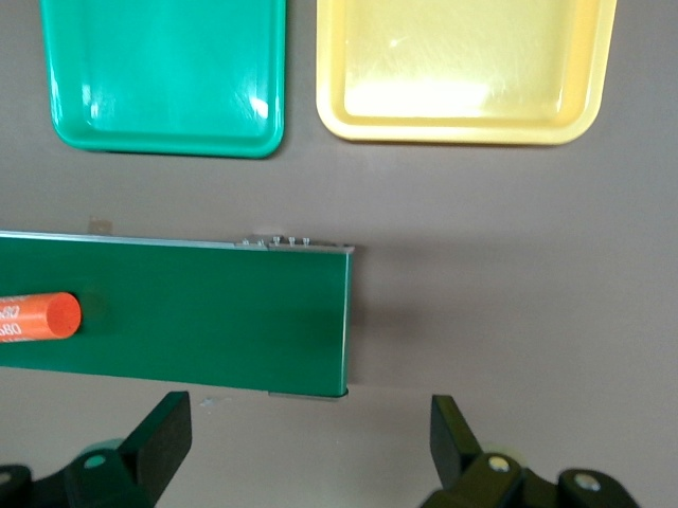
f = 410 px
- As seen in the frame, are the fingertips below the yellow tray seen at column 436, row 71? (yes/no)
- Yes
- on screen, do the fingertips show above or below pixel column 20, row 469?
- Above
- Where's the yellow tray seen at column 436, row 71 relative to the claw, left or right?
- Right
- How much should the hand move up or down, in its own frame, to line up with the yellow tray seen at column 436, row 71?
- Up by 8.4 in
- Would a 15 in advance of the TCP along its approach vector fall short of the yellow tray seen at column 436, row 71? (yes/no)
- No
